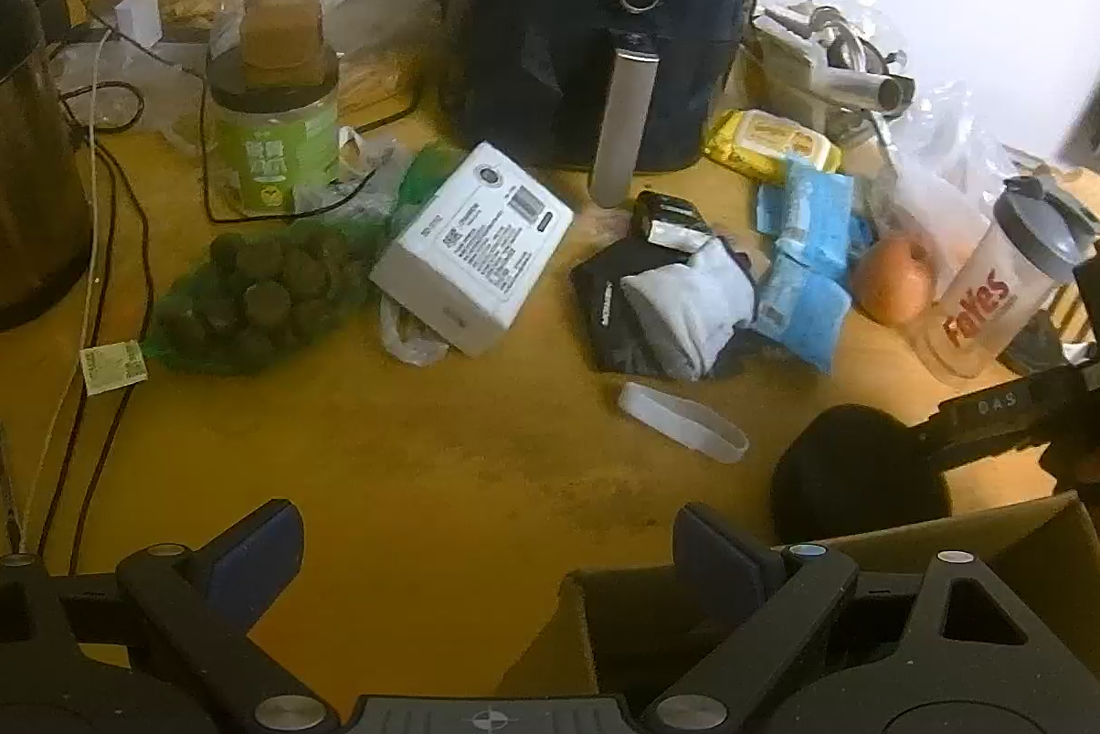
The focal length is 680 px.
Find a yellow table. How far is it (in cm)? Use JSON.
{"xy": [457, 442], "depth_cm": 39.3}
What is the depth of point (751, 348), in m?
0.452
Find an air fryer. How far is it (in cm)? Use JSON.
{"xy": [618, 1], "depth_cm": 42.7}
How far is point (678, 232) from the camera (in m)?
0.477
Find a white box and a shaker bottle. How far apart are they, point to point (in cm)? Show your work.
White box: at (472, 248), depth ≈ 40.8 cm
Shaker bottle: at (996, 286), depth ≈ 40.2 cm
Gap across the image ≈ 39.0 cm
Depth gap = 40.8 − 40.2 = 0.6 cm
Straight-line distance = √(gap across the image² + depth gap²) = √(39.0² + 0.6²) = 39.0 cm
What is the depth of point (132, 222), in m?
0.474
